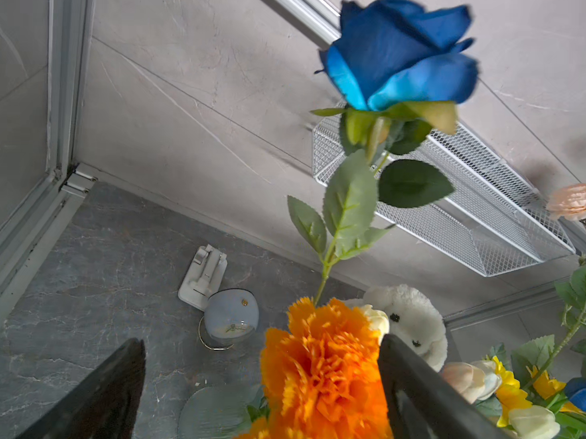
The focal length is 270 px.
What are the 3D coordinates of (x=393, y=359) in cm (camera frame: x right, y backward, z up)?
(3.2, -9.4, -4.2)

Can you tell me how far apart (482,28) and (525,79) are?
0.356 feet

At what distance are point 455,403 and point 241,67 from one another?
0.401 metres

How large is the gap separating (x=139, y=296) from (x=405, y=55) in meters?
0.461

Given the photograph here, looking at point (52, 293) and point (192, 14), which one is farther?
point (52, 293)

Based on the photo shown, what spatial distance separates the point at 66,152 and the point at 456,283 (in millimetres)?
1015

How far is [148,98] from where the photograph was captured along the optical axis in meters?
0.393

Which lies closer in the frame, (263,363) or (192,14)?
(263,363)

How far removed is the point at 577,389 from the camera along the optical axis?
0.457 m

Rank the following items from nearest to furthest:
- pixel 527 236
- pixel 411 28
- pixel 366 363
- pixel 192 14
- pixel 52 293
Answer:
pixel 411 28, pixel 366 363, pixel 192 14, pixel 52 293, pixel 527 236

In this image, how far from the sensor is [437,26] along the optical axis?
0.385ft

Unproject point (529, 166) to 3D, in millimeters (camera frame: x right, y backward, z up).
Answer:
(414, -523, 91)

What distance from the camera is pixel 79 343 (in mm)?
342

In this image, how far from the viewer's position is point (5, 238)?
0.359 meters

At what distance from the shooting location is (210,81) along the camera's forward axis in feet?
1.245

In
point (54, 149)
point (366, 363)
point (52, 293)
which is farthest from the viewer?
point (54, 149)

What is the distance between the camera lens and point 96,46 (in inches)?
13.18

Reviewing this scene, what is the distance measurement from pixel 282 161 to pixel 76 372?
0.425 metres

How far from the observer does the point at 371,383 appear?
14.7cm

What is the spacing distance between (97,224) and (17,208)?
122 mm

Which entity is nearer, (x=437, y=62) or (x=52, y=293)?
(x=437, y=62)

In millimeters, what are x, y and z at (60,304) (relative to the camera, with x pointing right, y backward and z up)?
(-329, -348, -112)

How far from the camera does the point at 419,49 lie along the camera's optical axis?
0.388 feet
